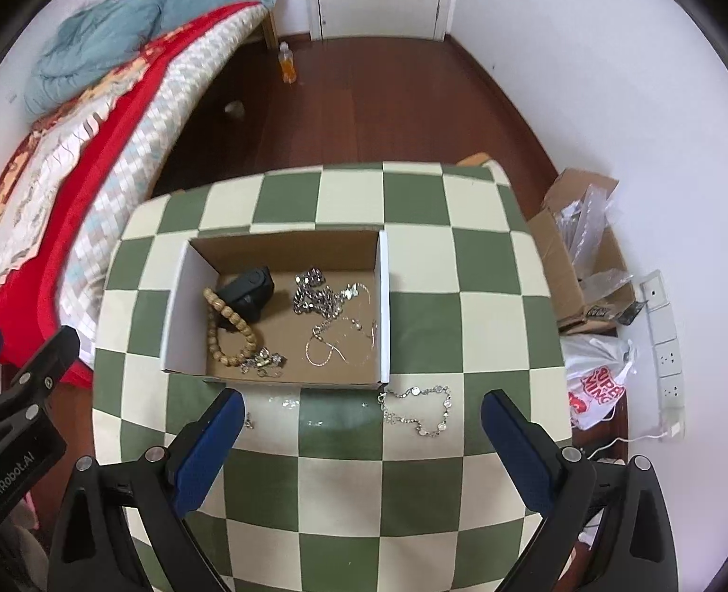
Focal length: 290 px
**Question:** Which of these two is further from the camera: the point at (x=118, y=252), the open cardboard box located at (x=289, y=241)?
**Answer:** the point at (x=118, y=252)

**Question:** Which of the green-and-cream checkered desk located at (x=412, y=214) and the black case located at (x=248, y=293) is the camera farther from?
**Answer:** the green-and-cream checkered desk

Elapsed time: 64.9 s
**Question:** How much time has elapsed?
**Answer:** 64.9 s

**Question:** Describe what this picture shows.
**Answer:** Two robot arms reach over a table in a bedroom, where an open box holds jewelry and a black object, with more jewelry lying outside it.

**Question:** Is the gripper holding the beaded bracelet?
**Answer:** No, the gripper isn't holding the beaded bracelet.

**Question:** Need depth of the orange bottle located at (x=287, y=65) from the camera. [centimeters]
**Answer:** approx. 107.4 cm

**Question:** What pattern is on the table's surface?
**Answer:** Green and cream checks

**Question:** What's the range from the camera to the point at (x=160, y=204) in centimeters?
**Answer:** approx. 33.4 cm

